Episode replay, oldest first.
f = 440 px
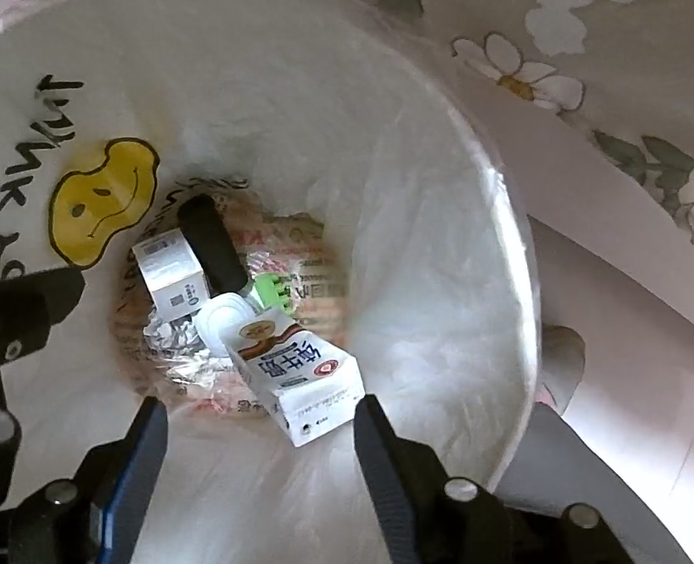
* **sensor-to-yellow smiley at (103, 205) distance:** 249 mm
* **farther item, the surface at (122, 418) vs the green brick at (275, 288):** The green brick at (275, 288)
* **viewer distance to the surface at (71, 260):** 256 mm
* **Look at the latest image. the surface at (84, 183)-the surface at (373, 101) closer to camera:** The surface at (373, 101)
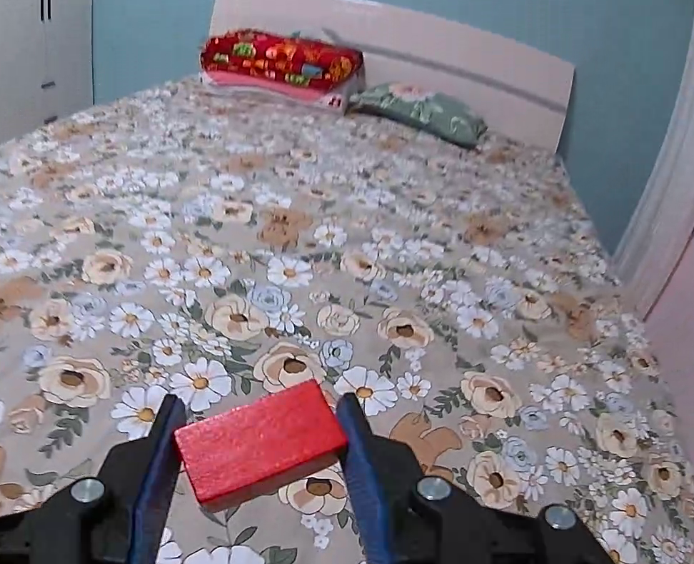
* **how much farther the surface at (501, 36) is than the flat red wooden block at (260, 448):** 1654 mm
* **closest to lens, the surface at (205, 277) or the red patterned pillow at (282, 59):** The surface at (205, 277)
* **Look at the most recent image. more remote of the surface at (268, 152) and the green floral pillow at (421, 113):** The green floral pillow at (421, 113)
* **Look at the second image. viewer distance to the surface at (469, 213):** 1103 mm
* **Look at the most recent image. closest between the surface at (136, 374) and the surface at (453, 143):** The surface at (136, 374)
